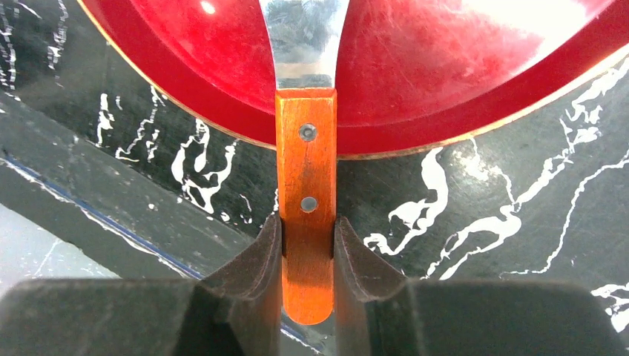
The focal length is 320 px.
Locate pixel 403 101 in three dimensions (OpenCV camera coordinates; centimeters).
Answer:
(4.5, -4.1, 16.3)

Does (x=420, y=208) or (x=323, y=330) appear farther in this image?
(x=323, y=330)

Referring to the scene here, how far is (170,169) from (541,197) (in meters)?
0.230

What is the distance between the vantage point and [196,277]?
0.869ft

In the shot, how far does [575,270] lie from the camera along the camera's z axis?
176mm

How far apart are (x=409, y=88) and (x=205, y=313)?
0.480 feet

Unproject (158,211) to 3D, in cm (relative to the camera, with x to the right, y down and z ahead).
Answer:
(-12.3, 2.4, 25.2)

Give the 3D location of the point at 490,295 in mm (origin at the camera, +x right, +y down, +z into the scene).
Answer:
(18, 12, 33)

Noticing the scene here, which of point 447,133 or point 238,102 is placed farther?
point 238,102

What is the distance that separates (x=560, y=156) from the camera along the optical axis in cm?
15.5

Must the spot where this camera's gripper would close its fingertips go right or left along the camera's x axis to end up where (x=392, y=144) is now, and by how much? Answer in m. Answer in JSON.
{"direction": "right", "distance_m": 0.045}

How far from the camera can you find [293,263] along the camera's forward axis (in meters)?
0.142

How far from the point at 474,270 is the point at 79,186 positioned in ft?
1.002

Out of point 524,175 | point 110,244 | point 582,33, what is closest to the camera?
point 582,33

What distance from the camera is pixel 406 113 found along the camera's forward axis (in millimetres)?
165

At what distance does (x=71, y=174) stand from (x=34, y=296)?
288 mm

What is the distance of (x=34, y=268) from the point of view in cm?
33.5

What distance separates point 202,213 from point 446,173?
170 mm

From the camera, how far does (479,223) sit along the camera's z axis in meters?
0.180

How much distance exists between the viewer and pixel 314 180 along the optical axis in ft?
0.418

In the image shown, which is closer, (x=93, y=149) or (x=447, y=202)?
(x=447, y=202)

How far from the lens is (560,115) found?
14.9cm

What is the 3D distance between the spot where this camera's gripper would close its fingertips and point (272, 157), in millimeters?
64

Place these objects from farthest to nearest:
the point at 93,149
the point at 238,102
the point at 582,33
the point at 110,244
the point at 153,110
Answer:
the point at 110,244 → the point at 93,149 → the point at 153,110 → the point at 238,102 → the point at 582,33

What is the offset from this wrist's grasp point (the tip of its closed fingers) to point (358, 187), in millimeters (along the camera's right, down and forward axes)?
(34, -14, 44)

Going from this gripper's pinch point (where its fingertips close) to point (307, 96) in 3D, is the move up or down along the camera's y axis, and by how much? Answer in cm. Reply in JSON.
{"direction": "up", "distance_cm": 4.8}

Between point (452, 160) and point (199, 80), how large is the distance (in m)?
0.149
